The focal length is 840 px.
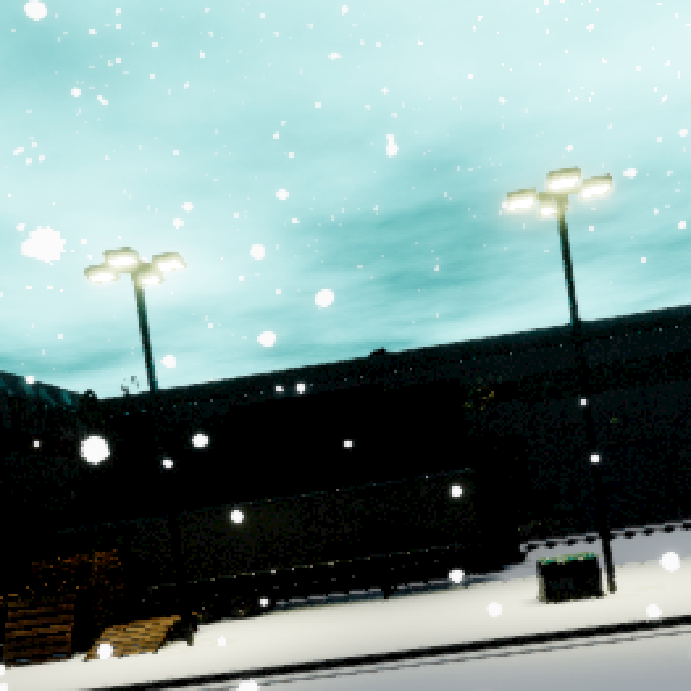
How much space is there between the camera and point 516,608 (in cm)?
1913

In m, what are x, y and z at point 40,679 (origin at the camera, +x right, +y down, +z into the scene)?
(-7.08, 7.78, 18.43)

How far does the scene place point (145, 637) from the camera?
21.0 m

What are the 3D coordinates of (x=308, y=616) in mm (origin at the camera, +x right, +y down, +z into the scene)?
(-1086, 8038, 23614)

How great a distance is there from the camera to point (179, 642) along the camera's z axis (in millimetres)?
21698

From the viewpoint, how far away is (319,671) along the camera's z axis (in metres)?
15.6

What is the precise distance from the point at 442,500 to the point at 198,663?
42.9ft

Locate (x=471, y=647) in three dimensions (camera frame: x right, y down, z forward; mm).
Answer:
(2441, 5879, 15342)

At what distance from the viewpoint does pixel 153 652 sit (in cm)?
2001

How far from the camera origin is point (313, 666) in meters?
15.6

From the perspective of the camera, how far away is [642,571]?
22920 millimetres

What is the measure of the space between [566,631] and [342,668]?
4373mm

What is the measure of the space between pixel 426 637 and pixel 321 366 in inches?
1156

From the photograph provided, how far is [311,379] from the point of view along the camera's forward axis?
45481 millimetres

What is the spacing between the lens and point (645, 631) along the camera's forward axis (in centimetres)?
1494
